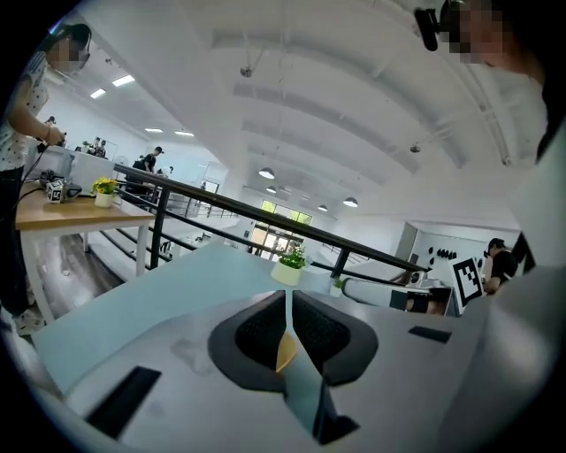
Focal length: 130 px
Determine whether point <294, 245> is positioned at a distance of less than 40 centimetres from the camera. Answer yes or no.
No
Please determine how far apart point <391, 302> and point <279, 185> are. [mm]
5985 millimetres
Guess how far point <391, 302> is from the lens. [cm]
10.1 centimetres
